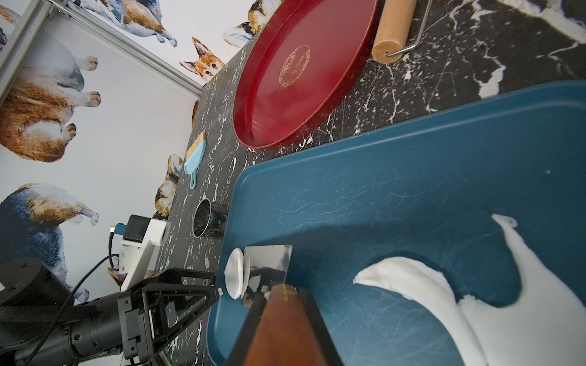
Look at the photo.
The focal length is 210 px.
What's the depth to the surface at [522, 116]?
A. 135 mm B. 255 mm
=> A
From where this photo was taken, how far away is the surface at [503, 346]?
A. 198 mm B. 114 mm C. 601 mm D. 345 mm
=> B
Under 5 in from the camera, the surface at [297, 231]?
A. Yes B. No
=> B
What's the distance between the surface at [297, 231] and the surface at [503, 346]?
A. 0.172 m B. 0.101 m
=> A
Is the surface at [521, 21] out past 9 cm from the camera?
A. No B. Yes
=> B
